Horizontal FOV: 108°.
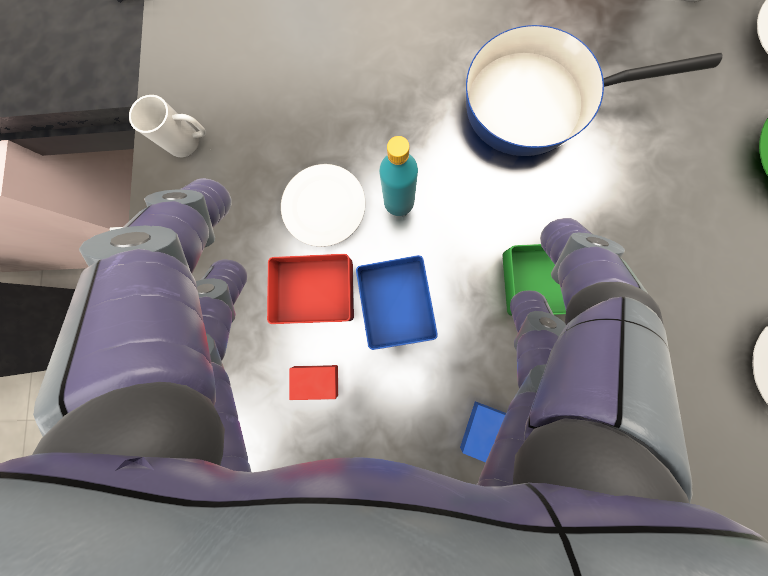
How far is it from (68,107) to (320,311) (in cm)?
78.6

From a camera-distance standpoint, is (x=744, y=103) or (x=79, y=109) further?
(x=79, y=109)

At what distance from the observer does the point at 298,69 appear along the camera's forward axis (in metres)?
0.63

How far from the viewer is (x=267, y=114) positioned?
62.6 centimetres

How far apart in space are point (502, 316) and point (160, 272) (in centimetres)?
56.2

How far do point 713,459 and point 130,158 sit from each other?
182.2cm

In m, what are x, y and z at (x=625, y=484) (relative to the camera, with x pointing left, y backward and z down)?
(-0.032, -0.037, 0.026)

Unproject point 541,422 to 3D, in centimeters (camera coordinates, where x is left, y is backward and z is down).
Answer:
(-3.0, -5.3, 2.5)

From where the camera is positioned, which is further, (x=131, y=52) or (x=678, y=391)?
(x=131, y=52)

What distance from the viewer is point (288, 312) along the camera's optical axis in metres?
0.57

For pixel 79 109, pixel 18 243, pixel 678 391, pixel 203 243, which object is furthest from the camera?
pixel 18 243

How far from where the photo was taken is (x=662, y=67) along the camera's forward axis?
0.51 m

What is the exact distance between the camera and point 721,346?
51.6cm

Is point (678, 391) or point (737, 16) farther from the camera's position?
point (737, 16)

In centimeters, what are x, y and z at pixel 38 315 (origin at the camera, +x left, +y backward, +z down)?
(170.4, -137.5, 13.6)

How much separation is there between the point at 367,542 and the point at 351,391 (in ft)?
1.83

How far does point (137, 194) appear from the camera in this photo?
625 mm

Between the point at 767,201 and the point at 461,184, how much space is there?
0.58 metres

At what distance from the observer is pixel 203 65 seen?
0.65m

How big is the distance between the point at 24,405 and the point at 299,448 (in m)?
2.08

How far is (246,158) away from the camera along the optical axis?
2.027 ft

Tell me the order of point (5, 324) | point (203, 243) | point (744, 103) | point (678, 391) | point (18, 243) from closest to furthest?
1. point (203, 243)
2. point (678, 391)
3. point (744, 103)
4. point (18, 243)
5. point (5, 324)

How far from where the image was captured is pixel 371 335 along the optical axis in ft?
1.82
